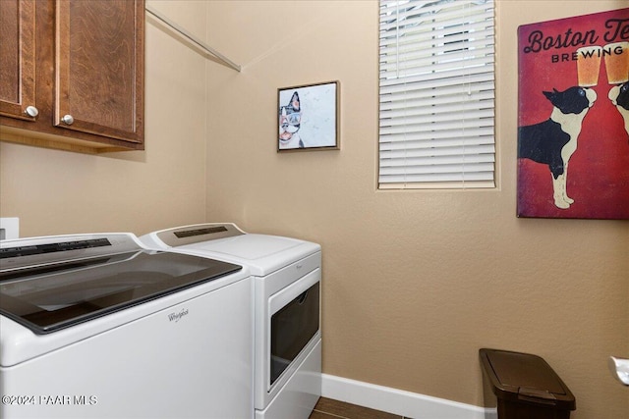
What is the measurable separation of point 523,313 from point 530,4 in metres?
1.52

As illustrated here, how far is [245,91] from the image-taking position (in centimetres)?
215

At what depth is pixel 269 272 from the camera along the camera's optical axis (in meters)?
1.30

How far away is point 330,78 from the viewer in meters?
1.93

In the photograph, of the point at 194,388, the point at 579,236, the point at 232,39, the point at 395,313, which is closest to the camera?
the point at 194,388

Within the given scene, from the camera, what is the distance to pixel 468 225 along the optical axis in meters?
1.69

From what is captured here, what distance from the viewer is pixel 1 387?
1.82 feet

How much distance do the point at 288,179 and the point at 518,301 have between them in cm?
141

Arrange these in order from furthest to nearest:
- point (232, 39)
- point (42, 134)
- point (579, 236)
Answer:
point (232, 39) → point (579, 236) → point (42, 134)

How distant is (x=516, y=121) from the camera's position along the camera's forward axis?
160 centimetres

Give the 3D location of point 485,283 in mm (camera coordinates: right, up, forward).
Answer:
(874, -378, 1660)

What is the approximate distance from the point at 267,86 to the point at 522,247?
5.65 ft

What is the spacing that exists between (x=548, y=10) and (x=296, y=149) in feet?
4.69

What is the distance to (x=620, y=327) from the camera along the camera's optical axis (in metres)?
1.47

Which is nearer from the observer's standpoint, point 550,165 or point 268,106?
point 550,165

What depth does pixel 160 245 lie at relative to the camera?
150cm

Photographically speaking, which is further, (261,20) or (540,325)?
(261,20)

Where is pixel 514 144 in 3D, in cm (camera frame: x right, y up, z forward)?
(99, 32, 161)

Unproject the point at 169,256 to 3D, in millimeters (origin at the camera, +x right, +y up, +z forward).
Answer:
(-591, -192, 1320)

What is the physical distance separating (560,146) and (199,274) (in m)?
1.67

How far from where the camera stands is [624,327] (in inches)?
57.6

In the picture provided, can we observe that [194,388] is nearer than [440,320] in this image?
Yes

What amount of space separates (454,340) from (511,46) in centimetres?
153
